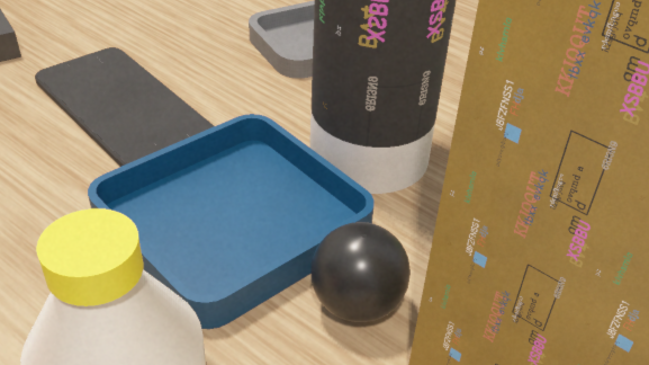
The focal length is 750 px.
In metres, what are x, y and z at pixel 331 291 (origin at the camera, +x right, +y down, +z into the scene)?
(0.004, 0.059, 0.400)

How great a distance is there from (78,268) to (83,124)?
0.354 metres

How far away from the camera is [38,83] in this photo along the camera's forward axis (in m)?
0.597

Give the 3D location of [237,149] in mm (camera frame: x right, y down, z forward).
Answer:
(-63, -24, 546)

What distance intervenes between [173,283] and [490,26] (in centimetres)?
23.8

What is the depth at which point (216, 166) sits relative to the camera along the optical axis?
530mm

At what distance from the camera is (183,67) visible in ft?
2.081

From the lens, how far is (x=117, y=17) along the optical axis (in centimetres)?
69.4

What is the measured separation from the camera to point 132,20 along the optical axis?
0.690 m

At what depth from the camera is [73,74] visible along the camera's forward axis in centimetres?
60.2

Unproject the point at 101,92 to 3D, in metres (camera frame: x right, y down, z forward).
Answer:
(-0.172, -0.069, 0.585)

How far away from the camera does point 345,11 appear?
441 millimetres

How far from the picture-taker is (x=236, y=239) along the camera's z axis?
0.474 meters

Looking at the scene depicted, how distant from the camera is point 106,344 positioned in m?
0.236
